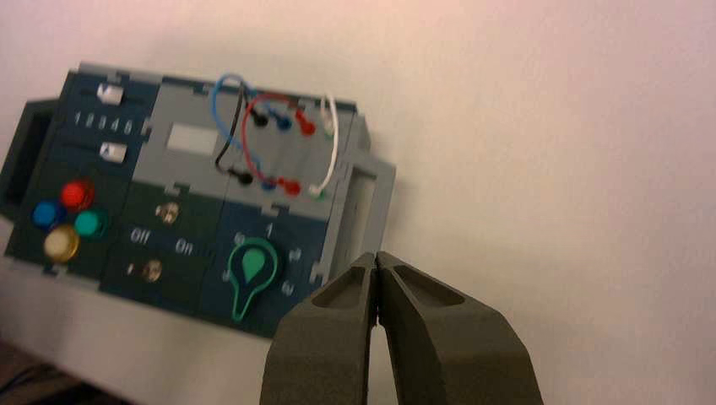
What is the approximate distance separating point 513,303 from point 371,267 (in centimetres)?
28.2

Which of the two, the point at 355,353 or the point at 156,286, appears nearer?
the point at 355,353

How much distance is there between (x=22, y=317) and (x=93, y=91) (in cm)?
28.9

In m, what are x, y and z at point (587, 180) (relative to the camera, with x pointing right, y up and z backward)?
(0.234, 0.024, -0.356)

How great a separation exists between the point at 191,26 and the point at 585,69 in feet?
1.530

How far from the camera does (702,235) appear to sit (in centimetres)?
32.3

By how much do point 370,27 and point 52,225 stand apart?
392 mm

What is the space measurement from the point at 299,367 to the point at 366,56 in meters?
0.402

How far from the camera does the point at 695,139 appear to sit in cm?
33.7

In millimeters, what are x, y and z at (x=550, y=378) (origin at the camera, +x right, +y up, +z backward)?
(182, -161, -328)

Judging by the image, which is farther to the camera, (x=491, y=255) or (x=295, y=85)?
(x=295, y=85)

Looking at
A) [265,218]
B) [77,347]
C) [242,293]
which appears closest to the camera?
[242,293]

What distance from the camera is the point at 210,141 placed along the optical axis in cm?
33.5

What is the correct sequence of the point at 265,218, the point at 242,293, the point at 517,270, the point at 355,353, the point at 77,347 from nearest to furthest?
the point at 355,353, the point at 242,293, the point at 265,218, the point at 517,270, the point at 77,347

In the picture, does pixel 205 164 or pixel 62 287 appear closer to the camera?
pixel 205 164

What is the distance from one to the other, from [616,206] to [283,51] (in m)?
0.399

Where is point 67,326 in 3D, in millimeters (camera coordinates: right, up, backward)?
(-332, -143, -415)

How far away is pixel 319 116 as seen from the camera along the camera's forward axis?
32.4cm

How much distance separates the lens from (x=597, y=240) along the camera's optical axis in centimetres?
34.3

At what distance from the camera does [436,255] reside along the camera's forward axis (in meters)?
0.366

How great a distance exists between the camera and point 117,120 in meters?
0.351

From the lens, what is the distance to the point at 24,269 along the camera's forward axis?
0.341 m

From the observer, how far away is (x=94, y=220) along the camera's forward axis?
12.97 inches
